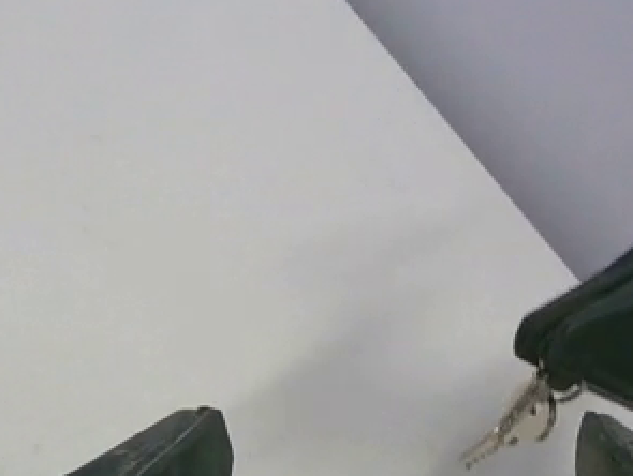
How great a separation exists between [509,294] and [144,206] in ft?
0.92

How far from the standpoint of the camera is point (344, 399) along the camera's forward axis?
1.362ft

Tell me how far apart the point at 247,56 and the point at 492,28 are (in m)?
0.28

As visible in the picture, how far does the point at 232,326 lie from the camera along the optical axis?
0.41m

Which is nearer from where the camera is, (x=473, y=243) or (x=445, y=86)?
(x=473, y=243)

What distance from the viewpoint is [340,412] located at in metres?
0.41

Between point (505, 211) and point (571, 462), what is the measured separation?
0.24 m

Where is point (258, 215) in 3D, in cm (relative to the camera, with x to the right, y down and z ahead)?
(-3.1, -1.2, 47.4)

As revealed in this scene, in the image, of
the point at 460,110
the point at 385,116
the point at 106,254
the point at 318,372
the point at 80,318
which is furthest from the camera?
the point at 460,110

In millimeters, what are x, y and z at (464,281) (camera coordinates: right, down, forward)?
(100, 30, 562)

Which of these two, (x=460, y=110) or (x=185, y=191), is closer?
(x=185, y=191)

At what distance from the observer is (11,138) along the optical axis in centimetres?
40.3

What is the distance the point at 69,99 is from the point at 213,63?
0.13 metres

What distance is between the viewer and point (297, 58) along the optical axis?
0.62 meters

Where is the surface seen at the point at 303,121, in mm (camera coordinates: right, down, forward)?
(-7, -76, 574)

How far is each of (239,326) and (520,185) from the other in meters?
0.44

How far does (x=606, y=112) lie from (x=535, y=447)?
0.35 metres

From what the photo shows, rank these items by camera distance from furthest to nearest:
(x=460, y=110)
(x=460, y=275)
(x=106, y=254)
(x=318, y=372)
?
1. (x=460, y=110)
2. (x=460, y=275)
3. (x=318, y=372)
4. (x=106, y=254)

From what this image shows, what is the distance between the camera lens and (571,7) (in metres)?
0.71

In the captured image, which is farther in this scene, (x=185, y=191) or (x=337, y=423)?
(x=185, y=191)

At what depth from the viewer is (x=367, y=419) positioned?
0.42m

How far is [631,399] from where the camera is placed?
0.23 metres

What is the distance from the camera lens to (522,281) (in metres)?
0.61
